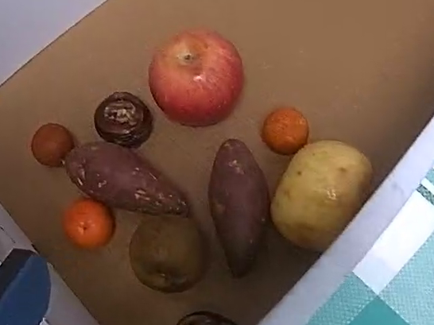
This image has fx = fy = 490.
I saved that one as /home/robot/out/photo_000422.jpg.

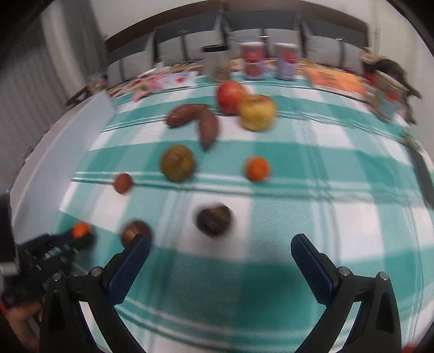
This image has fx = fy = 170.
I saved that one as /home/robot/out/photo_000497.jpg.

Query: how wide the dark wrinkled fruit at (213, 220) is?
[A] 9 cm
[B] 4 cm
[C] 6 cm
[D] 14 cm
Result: B
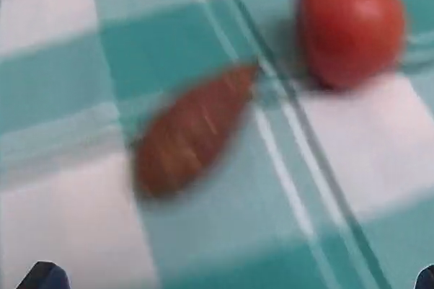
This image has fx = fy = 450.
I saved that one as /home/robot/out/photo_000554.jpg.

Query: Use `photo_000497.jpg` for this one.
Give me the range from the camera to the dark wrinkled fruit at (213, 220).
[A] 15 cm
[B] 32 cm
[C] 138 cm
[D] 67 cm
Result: A
